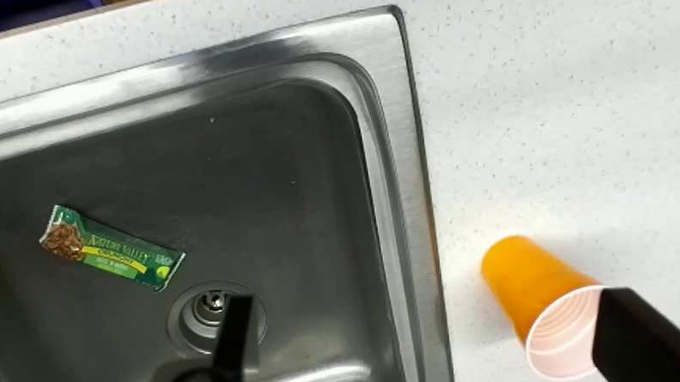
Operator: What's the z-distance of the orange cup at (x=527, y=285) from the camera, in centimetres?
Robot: 52.9 cm.
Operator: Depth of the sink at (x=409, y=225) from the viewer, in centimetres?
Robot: 55.4 cm.
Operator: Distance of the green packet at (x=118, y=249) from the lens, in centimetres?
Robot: 64.5 cm.
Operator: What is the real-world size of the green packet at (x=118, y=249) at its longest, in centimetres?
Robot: 13.4 cm.
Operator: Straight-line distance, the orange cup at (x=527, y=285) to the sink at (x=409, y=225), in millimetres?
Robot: 111 mm.
